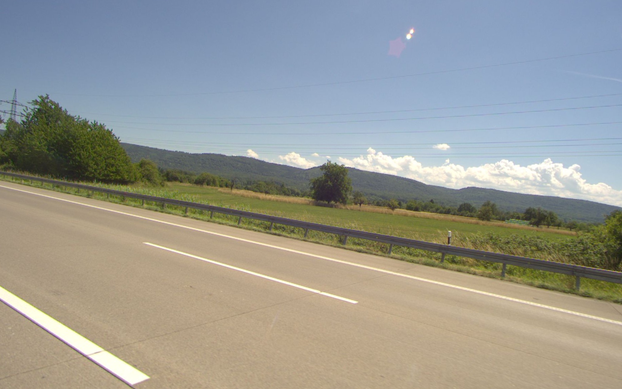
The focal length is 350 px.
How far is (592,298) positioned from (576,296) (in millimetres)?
436

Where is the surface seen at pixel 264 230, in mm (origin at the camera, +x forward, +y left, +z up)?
(16147, 2126, -1584)

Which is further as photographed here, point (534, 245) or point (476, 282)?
point (534, 245)

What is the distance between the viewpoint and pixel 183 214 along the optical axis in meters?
20.0

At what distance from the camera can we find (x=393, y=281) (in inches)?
326

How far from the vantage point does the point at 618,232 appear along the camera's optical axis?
15874 mm

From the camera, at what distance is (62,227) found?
393 inches

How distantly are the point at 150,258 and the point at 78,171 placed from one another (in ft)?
169

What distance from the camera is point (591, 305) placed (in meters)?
8.37

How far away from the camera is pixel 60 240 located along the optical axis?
8.00 metres

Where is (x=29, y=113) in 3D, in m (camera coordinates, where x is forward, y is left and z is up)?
(51.97, 40.17, 11.09)

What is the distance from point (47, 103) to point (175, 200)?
1723 inches

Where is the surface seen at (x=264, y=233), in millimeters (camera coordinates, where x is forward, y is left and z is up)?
(15868, 2088, -1658)

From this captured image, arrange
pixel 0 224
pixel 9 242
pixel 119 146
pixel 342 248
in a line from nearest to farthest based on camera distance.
pixel 9 242, pixel 0 224, pixel 342 248, pixel 119 146

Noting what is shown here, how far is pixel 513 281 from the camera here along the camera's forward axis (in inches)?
415

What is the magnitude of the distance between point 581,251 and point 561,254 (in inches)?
43.5

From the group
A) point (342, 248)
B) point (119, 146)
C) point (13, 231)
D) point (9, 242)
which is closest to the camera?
point (9, 242)

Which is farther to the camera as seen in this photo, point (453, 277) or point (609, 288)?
point (609, 288)

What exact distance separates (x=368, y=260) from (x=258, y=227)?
829 cm

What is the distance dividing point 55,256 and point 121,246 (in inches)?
69.1

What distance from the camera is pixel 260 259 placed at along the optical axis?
8934 millimetres

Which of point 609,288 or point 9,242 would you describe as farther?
point 609,288

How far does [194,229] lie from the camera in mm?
13893
